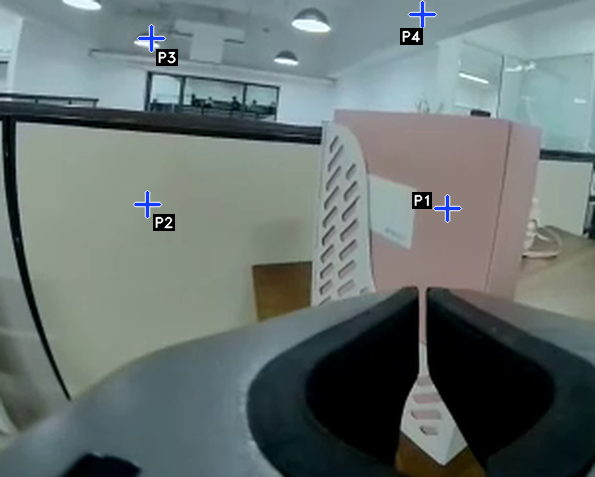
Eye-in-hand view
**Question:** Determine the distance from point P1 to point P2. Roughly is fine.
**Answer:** Roughly 55 centimeters in a straight line.

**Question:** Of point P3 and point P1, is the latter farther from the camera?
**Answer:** no

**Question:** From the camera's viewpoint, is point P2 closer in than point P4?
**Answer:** yes

